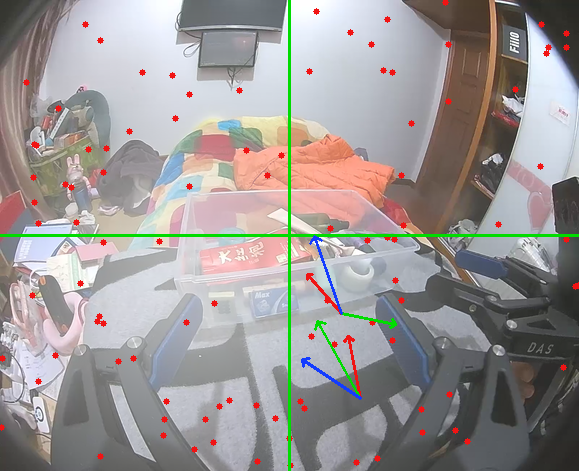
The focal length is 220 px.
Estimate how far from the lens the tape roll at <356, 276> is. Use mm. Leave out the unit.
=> 219
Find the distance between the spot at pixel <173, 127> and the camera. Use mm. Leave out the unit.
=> 1397
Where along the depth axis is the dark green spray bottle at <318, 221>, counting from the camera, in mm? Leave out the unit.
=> 332
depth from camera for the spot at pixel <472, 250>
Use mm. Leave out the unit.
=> 1097
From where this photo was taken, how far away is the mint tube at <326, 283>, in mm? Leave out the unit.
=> 208
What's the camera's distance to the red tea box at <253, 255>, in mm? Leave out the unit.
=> 260
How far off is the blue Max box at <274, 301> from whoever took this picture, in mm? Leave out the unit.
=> 200
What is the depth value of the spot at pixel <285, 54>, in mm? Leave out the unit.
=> 1257
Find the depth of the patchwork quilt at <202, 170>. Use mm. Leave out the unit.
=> 678
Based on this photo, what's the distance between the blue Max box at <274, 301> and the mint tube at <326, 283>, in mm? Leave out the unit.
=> 52
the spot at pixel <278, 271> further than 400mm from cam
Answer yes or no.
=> No.
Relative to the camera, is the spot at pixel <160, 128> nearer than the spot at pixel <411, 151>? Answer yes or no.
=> Yes.
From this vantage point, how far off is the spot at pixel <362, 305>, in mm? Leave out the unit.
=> 245
